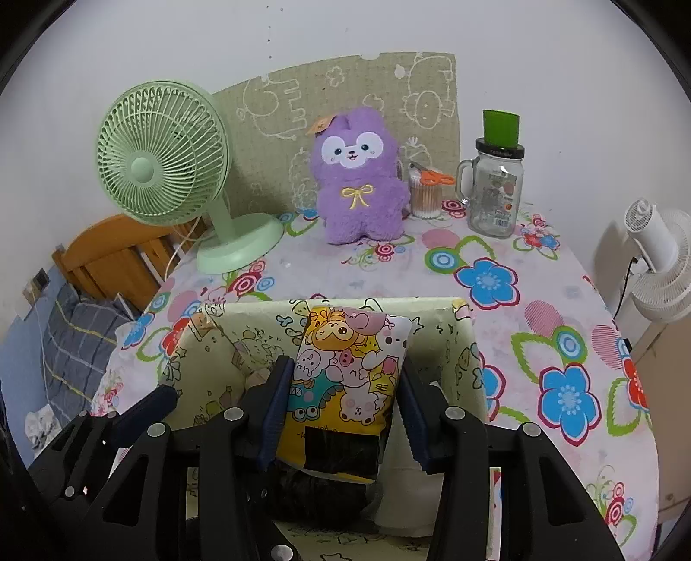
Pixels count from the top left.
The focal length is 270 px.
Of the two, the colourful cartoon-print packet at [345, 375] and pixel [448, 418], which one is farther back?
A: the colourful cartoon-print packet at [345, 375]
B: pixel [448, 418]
A
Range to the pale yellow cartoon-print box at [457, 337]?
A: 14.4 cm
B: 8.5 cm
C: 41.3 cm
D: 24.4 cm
A
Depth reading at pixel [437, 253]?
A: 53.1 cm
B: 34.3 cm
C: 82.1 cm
B
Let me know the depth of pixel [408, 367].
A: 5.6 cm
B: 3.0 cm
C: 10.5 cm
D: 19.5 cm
C
